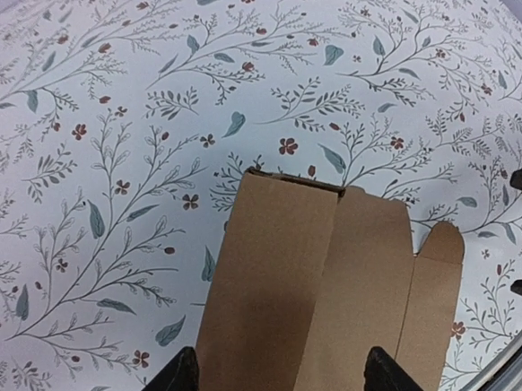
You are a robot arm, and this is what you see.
How do I reposition the tool tip sideways and up or down so it's aimed at the shared plain brown cardboard box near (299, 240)?
right by 8 mm, up by 13 mm
Depth of the shared plain brown cardboard box from the viewer?
141 mm
